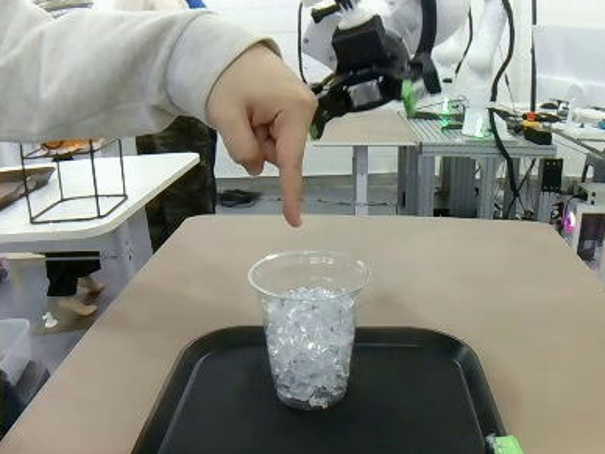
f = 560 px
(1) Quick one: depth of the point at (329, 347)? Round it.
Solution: 41cm, roughly.
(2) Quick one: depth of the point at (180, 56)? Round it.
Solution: 42cm, roughly.
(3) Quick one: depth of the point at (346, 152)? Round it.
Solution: 447cm, roughly.
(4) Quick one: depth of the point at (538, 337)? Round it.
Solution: 52cm, roughly.
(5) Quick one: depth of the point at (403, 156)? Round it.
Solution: 326cm, roughly.
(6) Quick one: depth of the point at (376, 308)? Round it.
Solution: 59cm, roughly.
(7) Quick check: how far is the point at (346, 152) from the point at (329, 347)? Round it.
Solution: Around 414cm.
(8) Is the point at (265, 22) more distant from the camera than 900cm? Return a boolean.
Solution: false
